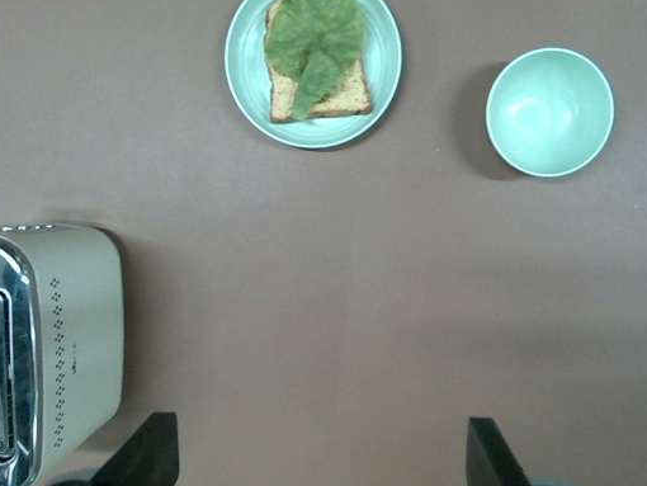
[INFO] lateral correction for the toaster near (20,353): Left
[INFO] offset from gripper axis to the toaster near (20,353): Left by 11.3 inches, down by 1.8 inches
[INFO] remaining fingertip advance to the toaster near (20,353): 10.5 inches
